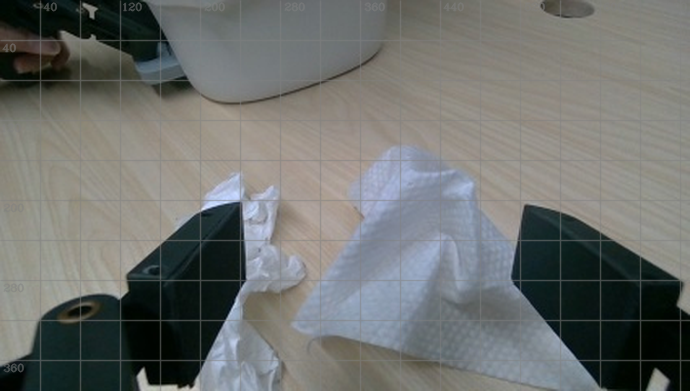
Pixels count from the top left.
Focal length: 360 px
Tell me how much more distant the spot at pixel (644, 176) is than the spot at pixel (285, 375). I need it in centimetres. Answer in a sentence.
The difference in camera distance, the spot at pixel (644, 176) minus the spot at pixel (285, 375), is 5.8 centimetres.
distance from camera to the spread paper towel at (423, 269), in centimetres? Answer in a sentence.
From the look of it, the spread paper towel at (423, 269) is 13.8 centimetres from the camera.
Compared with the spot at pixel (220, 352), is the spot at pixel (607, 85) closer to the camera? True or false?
false
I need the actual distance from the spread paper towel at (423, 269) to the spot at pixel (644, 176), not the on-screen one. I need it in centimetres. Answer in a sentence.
The estimated distance from the spot at pixel (644, 176) to the spread paper towel at (423, 269) is 16.5 centimetres.
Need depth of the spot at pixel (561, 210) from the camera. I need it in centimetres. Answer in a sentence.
The spot at pixel (561, 210) is at a depth of 19.5 centimetres.
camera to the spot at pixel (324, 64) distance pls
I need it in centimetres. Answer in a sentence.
Looking through the camera, the spot at pixel (324, 64) is about 27.7 centimetres away.
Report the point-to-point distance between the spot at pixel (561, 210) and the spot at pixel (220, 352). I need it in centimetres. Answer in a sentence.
From the spot at pixel (561, 210) to the spot at pixel (220, 352) it is 18.6 centimetres.
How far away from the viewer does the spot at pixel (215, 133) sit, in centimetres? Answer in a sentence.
In this image, the depth of the spot at pixel (215, 133) is roughly 25.8 centimetres.
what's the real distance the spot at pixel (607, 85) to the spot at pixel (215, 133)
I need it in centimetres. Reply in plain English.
Straight-line distance, the spot at pixel (607, 85) to the spot at pixel (215, 133): 29.5 centimetres.
